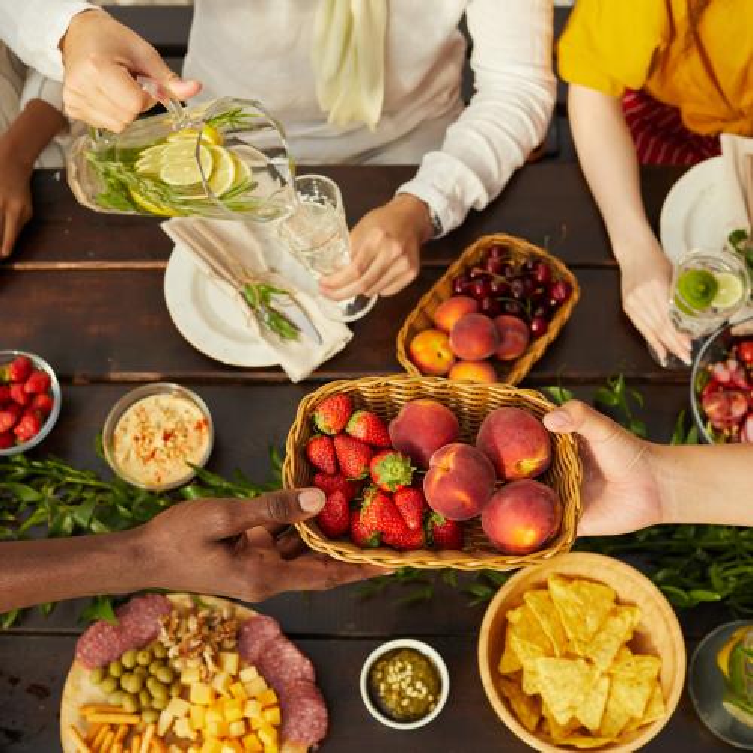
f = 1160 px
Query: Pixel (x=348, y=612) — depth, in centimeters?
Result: The distance between the lens and pixel (x=348, y=612) is 127.5 centimeters.
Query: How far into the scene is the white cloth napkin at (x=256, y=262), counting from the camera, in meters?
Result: Along the camera's viewing axis, the white cloth napkin at (x=256, y=262) is 1.376 meters out.
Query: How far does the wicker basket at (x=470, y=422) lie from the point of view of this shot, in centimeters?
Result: From where the picture was taken, the wicker basket at (x=470, y=422) is about 116.1 centimeters away.
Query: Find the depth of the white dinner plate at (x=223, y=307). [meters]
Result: Measured from the camera, the white dinner plate at (x=223, y=307) is 1.374 meters away.
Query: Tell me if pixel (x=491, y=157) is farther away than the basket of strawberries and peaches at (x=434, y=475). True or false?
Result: True.
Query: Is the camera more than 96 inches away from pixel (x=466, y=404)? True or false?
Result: False.
